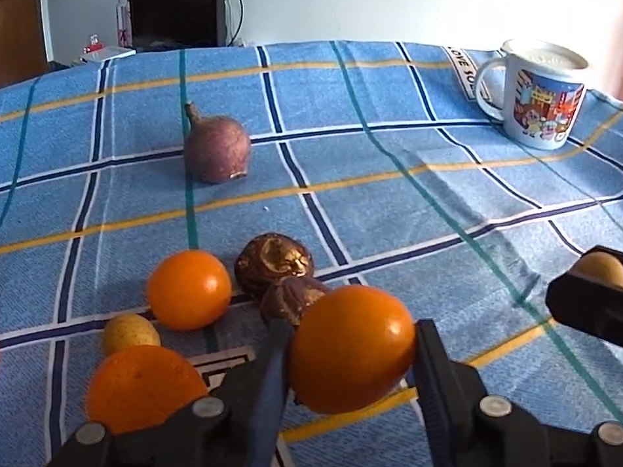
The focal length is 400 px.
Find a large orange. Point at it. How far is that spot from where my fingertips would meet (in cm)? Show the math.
Where the fingertips would meet: at (351, 334), depth ≈ 13.1 cm
Large orange: at (354, 342), depth ≈ 10.1 cm
Ahead = object depth − fingertip depth = 10.1 − 13.1 = -3.0 cm
Right of the fingertips ≈ 0.1 cm
Down from the fingertips ≈ -0.6 cm
Distance = √(ahead² + right² + down²) = √((-3.0)² + 0.1² + (-0.6)²) = 3.1 cm
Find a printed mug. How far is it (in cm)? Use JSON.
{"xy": [543, 93], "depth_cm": 33.4}
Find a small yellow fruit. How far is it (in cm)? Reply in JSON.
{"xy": [128, 330], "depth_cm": 14.2}
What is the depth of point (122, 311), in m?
0.172
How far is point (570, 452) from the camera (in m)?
0.065
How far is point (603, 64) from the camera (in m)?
0.850
